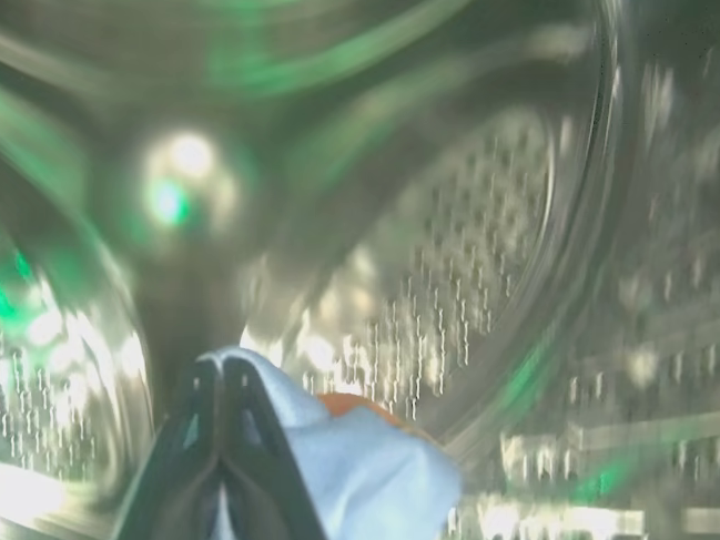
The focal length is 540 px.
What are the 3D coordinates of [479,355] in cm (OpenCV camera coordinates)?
(7.2, 5.4, 35.9)

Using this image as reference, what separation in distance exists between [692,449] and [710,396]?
0.083ft

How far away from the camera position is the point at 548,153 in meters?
0.352

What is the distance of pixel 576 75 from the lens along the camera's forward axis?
1.119 ft

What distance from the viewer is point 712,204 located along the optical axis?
0.300 meters

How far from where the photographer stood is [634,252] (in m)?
0.328

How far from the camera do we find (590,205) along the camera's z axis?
34.6 cm

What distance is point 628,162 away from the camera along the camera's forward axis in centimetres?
33.6

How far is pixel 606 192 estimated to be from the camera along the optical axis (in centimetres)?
34.2

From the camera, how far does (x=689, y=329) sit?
0.293 m

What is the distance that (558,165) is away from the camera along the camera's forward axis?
35.2 cm

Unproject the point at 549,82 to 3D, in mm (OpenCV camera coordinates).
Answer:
(103, -104, 342)

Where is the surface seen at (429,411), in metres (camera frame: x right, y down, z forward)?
(0.043, 0.091, 0.360)
